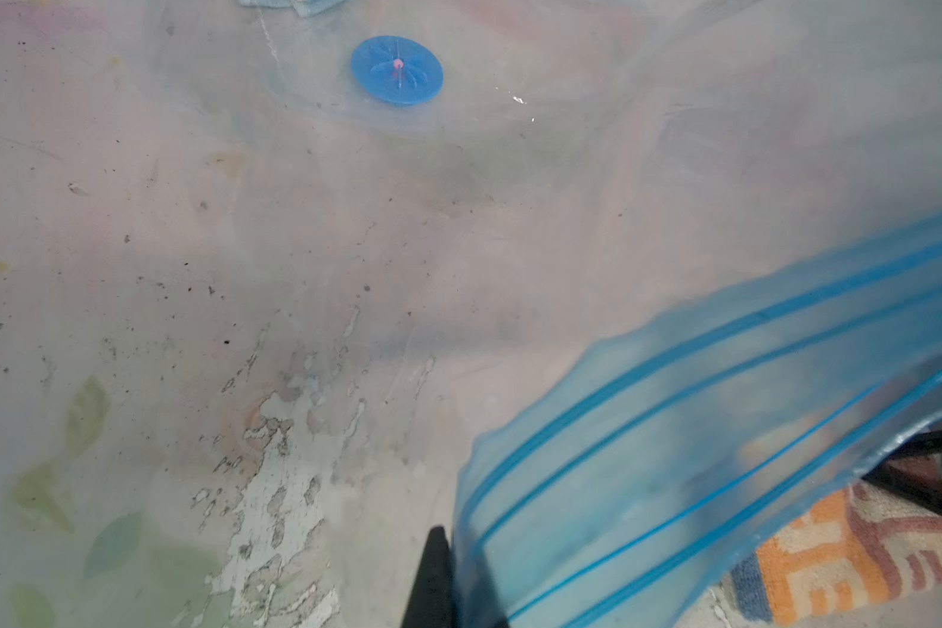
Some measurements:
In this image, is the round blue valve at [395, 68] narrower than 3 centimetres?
No
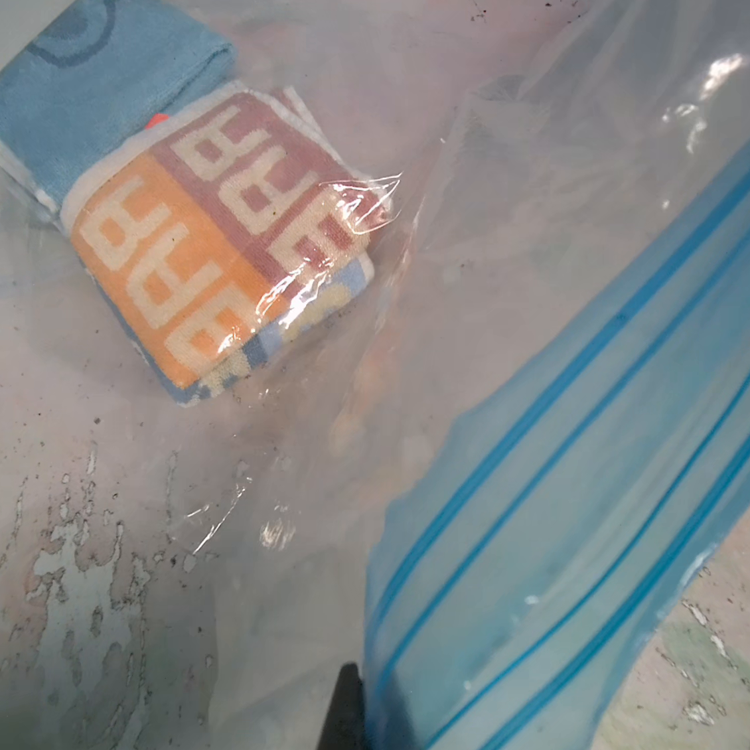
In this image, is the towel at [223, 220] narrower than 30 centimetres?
Yes
